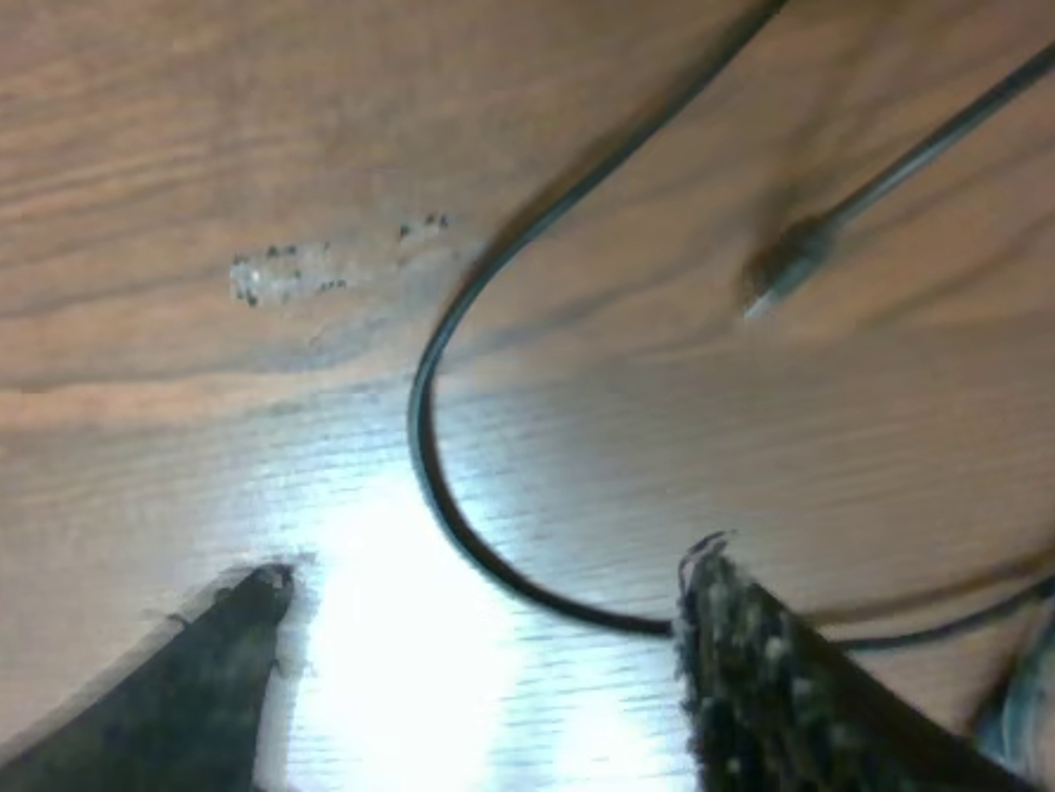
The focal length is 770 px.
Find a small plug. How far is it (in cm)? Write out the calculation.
Position in the image: (795, 254)
Opposite edges: (747, 296), (829, 227)
Size in pixels = sqrt((829 - 747)**2 + (296 - 227)**2) = 107 px
True size ~ 2.9 cm
Depth = focal length * true size / size in pixels = 770 * 2.9 / 107 = 20.9 cm
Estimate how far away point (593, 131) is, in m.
0.22
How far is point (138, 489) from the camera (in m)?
0.26
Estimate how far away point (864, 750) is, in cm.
5.6
